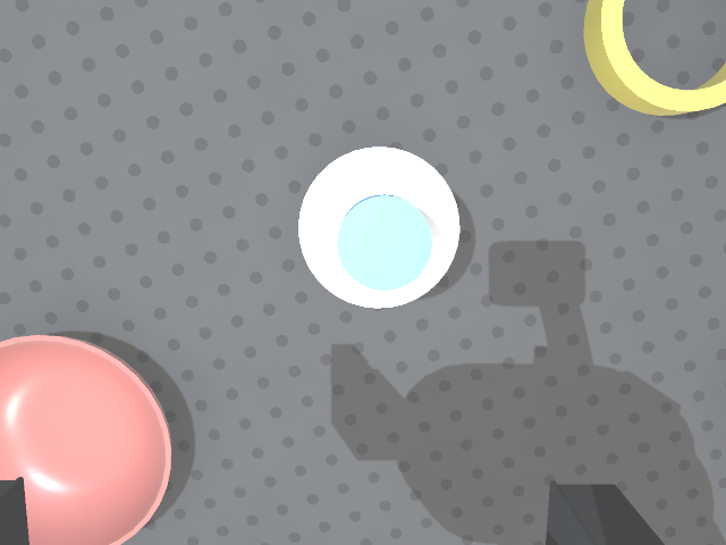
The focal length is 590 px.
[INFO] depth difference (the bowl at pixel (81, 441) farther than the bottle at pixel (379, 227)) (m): 0.177
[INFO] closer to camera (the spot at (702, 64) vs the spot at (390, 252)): spot at (390, 252)
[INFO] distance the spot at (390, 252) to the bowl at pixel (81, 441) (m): 0.276
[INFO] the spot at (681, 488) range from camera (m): 0.373
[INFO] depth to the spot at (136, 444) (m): 0.360
